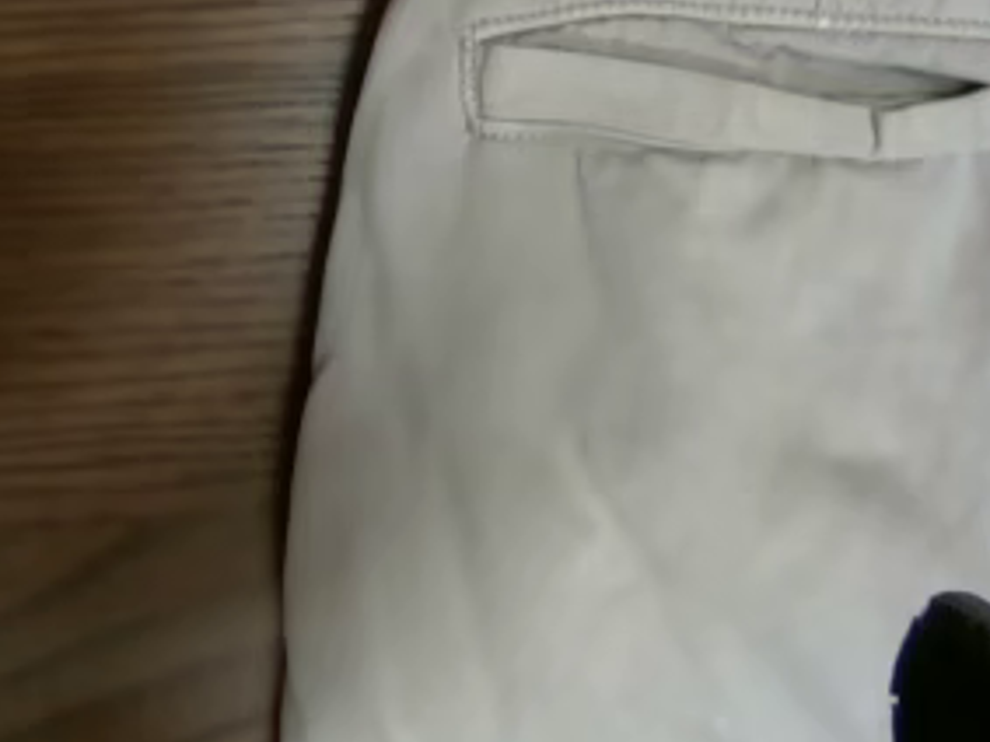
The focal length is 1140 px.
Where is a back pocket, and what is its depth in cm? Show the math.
Pixel: (669, 75)
Opposite edges: (816, 156), (824, 19)
Span in pixels = √((824 - 816)² + (156 - 19)²) = 137 px
Real span ≈ 2.7 cm
Depth = focal length · real span / span in pixels = 1140 · 2.7 / 137 = 22.5 cm
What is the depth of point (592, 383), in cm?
23.1
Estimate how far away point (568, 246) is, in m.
0.229
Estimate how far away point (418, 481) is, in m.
0.228
